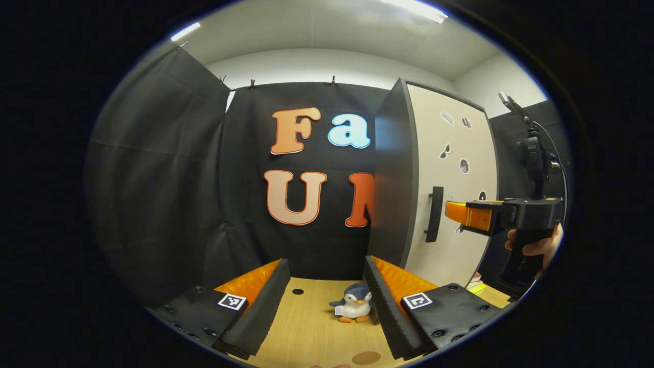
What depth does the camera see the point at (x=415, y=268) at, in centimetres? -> approximately 33.4 centimetres
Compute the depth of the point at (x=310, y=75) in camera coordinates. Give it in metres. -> approximately 0.896 metres
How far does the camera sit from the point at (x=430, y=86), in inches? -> approximately 13.6 inches
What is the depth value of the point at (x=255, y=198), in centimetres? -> approximately 85.1 centimetres
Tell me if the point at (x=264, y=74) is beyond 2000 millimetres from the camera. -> no
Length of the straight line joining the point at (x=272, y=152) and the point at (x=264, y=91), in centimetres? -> approximately 54.1 centimetres
